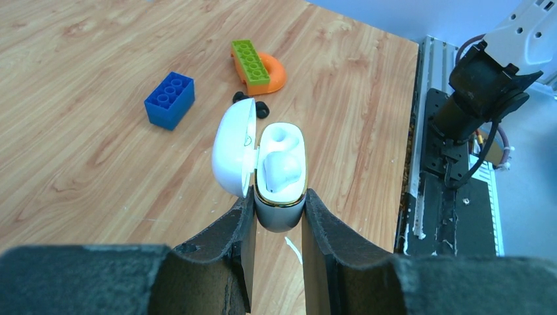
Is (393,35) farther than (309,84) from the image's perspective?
Yes

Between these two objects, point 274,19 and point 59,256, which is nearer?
point 59,256

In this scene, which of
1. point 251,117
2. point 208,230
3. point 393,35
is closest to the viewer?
point 208,230

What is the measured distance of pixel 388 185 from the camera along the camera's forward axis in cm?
38.6

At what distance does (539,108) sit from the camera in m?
0.56

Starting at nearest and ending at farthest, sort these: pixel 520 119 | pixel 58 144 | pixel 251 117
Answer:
pixel 251 117 < pixel 58 144 < pixel 520 119

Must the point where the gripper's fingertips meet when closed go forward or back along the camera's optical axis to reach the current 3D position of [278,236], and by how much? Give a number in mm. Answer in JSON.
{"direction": "forward", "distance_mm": 167}

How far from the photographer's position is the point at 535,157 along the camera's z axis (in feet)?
1.56

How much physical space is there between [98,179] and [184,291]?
0.33 meters

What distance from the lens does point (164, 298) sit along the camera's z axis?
35 mm

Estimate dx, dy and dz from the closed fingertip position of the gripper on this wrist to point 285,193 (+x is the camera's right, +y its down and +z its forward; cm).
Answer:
(0.2, -0.4, -3.7)

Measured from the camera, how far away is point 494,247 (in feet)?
1.17

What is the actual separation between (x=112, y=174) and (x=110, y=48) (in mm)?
233

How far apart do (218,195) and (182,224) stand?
5.1cm

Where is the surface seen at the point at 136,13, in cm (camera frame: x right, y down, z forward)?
(-26.0, -26.1, 49.9)

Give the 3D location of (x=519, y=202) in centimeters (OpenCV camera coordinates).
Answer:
(34.6, 6.2, 41.1)

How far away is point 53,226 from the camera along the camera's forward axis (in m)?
0.28

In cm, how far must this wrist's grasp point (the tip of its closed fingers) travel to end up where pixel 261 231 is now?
17.9

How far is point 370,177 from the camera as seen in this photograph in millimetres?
387

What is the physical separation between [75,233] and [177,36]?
352mm

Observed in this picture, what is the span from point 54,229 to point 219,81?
0.28 meters

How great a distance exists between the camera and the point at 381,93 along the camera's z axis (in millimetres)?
499

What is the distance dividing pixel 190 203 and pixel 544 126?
0.65 metres

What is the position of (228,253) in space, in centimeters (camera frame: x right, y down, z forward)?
(-1.4, 2.3, 7.1)

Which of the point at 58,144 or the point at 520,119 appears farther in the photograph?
the point at 520,119

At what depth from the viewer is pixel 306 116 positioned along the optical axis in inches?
16.97

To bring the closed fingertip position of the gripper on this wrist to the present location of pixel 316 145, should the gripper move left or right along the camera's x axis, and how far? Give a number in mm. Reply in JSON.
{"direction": "right", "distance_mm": 48}
